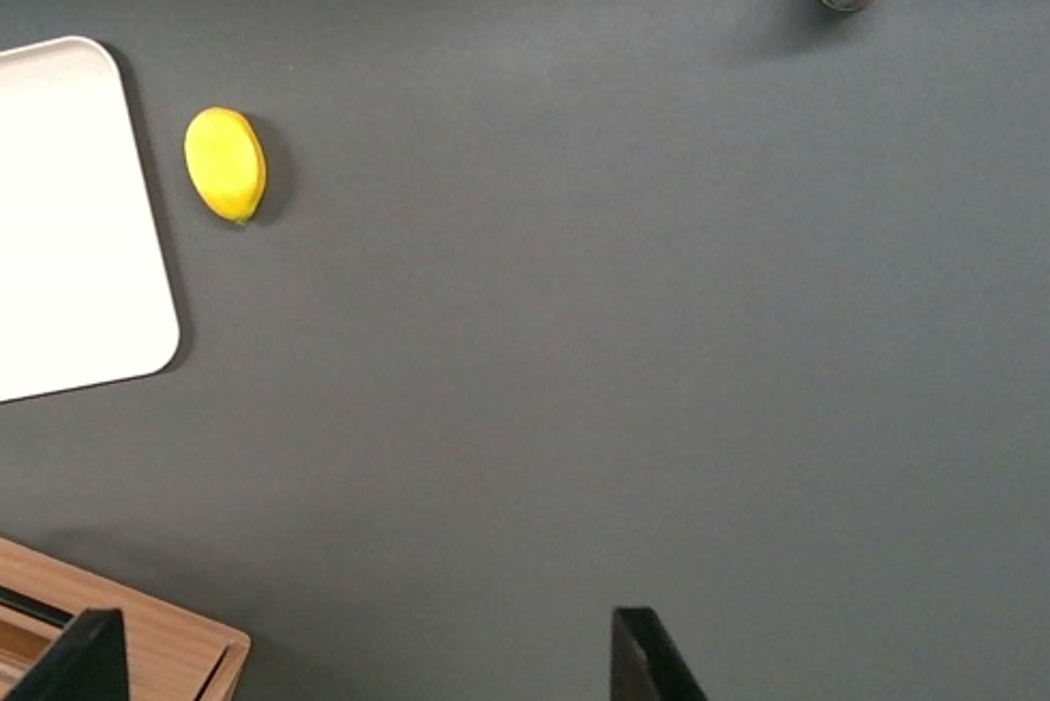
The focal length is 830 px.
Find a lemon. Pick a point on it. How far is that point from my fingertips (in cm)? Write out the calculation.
Where the fingertips would meet: at (361, 623), depth ≈ 15.5 cm
Lemon: at (223, 155), depth ≈ 61.2 cm
Forward = object depth − fingertip depth = 61.2 − 15.5 = 45.7 cm
Right of the fingertips ≈ -13.1 cm
Down from the fingertips ≈ -19.0 cm
Distance = √(forward² + right² + down²) = √(45.7² + (-13.1)² + (-19.0)²) = 51.2 cm
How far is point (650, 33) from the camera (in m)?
0.619
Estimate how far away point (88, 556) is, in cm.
71.0
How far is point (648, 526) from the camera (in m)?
0.677
